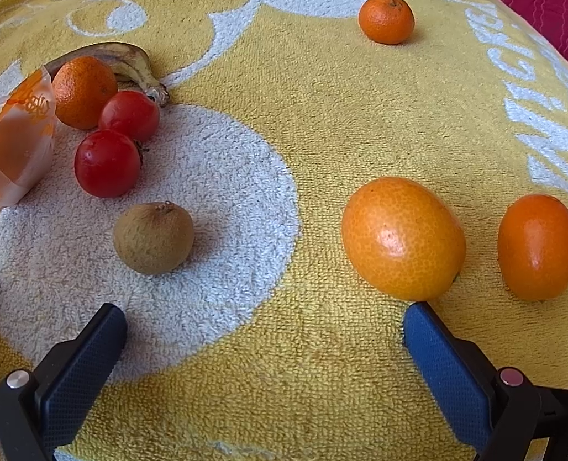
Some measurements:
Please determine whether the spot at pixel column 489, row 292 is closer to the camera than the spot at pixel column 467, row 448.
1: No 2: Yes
1: No
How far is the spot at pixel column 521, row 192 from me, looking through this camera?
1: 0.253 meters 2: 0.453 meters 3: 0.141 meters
3: 0.141 meters
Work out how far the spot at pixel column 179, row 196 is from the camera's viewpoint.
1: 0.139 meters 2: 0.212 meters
1: 0.139 meters
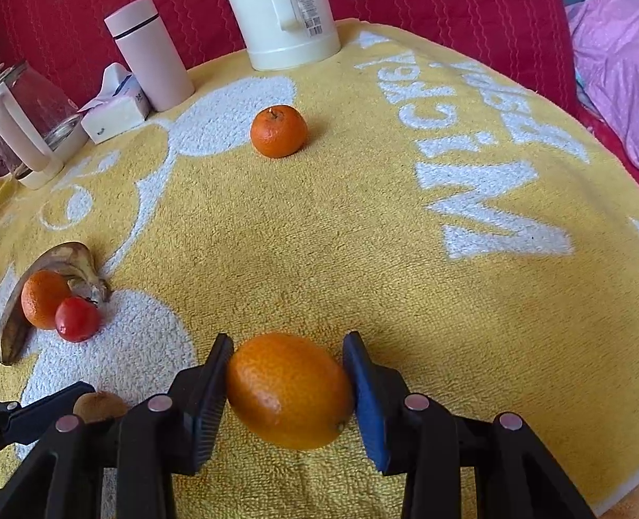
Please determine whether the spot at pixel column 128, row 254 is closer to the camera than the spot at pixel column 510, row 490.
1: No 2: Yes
1: No
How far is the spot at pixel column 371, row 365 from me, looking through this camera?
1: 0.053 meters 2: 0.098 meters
2: 0.098 meters
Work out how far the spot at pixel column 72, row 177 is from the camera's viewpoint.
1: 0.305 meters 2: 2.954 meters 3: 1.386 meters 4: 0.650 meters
1: 0.305 meters
